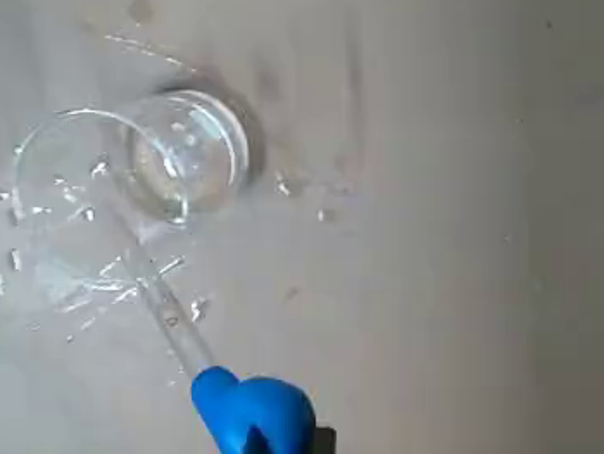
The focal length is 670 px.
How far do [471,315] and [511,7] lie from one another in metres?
0.194

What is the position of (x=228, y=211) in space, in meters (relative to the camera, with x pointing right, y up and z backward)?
(-0.048, 0.010, -0.449)

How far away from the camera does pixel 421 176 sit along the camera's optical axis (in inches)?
16.40

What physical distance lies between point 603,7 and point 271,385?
31.8cm

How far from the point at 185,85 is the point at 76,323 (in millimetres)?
198

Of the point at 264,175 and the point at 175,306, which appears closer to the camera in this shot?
the point at 264,175

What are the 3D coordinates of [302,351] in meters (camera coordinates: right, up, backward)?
(0.001, -0.087, -0.470)

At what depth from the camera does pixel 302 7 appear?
40.0cm

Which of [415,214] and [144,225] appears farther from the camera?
[144,225]

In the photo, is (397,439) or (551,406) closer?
(551,406)

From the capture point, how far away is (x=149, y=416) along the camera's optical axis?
0.512 meters

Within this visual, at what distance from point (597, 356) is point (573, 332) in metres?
0.024

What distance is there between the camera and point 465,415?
46.0 centimetres

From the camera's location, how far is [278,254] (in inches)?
17.78

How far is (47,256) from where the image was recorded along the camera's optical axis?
48.7 cm

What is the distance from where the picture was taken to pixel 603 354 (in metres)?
0.428

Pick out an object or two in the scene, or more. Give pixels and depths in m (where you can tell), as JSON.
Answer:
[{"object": "bulb", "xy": [245, 413], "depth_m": 0.152}, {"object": "beaker", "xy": [119, 176]}]

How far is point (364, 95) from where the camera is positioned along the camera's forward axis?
40.9cm
